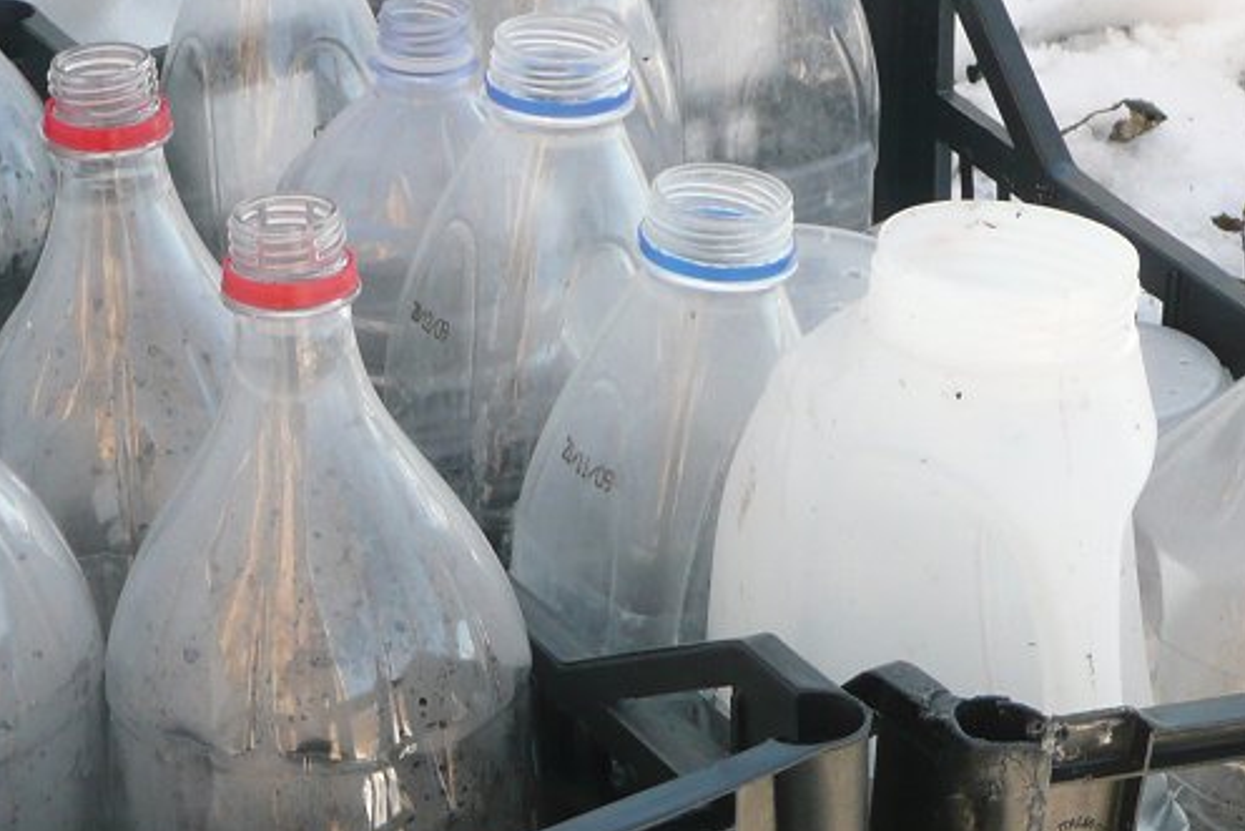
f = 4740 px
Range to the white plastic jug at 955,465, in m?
1.073m.
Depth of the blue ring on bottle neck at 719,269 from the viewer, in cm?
112.9cm.
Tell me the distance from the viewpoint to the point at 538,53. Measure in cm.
117.5cm.
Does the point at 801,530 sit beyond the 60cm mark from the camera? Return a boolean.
True
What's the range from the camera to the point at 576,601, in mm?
1185mm.
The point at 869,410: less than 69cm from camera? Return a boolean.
False
